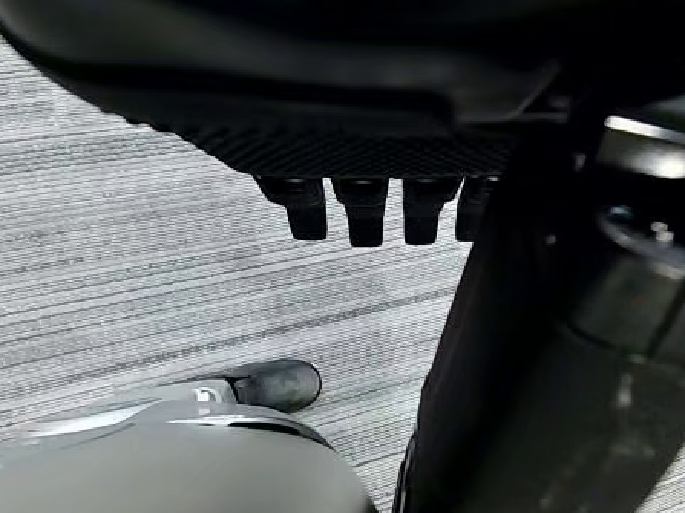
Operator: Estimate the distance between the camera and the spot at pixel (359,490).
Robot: About 4.5 inches
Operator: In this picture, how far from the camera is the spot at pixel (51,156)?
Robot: About 25.6 inches
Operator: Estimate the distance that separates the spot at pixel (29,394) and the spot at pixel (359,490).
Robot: About 23.6 inches
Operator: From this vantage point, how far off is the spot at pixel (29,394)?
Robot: About 22.7 inches
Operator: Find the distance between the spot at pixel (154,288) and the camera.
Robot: About 24.3 inches
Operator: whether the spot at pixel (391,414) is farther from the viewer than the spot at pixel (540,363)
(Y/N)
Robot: Y
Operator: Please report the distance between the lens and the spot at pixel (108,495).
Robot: About 5.5 inches
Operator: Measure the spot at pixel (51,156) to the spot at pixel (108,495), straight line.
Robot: About 24.4 inches
